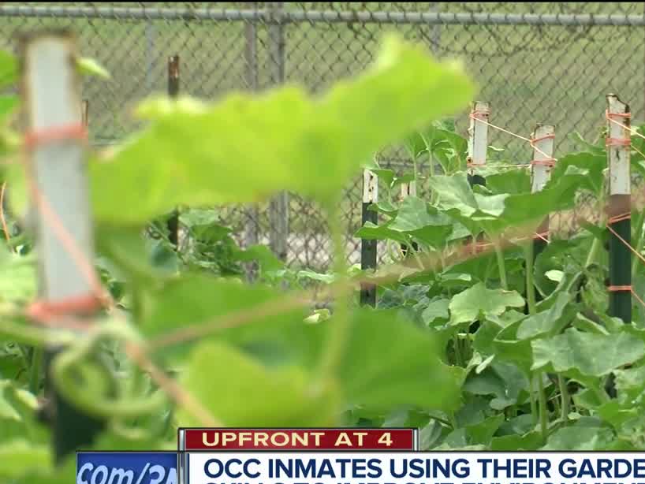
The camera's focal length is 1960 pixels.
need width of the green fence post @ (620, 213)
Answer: 0.04 m
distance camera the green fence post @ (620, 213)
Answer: 3.17 m
